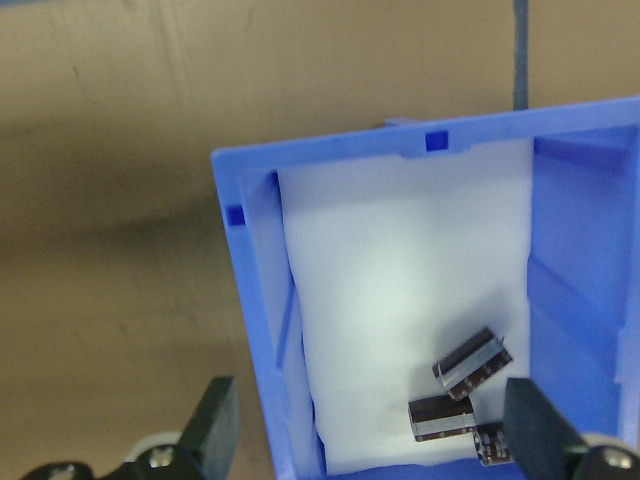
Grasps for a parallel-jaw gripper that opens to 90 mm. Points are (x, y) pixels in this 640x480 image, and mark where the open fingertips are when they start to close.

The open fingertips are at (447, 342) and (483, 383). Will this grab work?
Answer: Yes

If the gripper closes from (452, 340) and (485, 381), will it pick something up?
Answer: Yes

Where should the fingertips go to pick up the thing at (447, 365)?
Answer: [[461, 329], [479, 390]]

